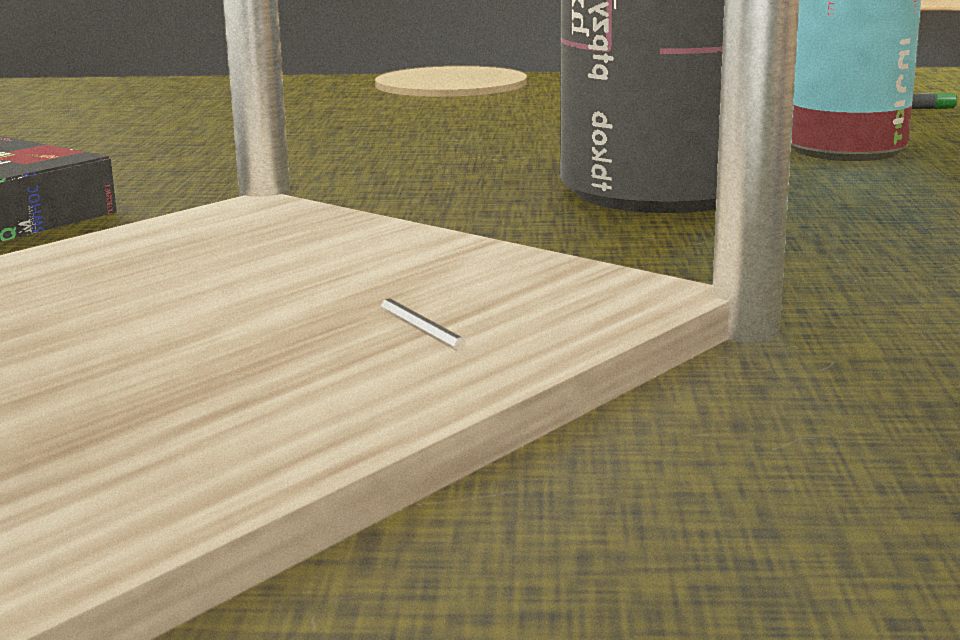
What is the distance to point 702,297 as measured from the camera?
1.196ft

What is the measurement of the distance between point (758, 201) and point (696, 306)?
0.107 ft

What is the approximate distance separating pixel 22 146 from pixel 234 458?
0.31 m

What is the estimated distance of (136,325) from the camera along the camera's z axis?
1.151ft

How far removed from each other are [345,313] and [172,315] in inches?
1.87

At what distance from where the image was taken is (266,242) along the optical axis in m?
0.43

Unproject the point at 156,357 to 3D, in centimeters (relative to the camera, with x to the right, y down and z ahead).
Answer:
(-8.1, 0.9, 32.7)

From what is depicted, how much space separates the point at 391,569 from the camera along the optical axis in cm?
24.8

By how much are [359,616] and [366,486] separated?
3.5 cm

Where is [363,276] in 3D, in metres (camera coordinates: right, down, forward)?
(-0.035, -0.013, 0.389)

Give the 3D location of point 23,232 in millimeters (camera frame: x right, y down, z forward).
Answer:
(-168, -32, 483)

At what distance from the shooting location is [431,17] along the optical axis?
3145mm

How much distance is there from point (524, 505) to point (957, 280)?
8.04 inches

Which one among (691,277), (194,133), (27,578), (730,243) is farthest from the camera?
(194,133)

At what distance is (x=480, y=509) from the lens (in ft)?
0.89

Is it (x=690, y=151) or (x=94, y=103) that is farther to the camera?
(x=94, y=103)

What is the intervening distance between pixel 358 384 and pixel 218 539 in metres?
0.08

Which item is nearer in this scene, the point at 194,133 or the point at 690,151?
the point at 690,151

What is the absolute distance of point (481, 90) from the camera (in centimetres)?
76.2

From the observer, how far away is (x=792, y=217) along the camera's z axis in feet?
1.60

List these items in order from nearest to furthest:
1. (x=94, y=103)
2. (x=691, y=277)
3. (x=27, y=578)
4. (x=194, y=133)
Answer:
(x=27, y=578) < (x=691, y=277) < (x=194, y=133) < (x=94, y=103)

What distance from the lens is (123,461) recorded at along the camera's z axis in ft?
0.89

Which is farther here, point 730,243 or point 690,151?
point 690,151
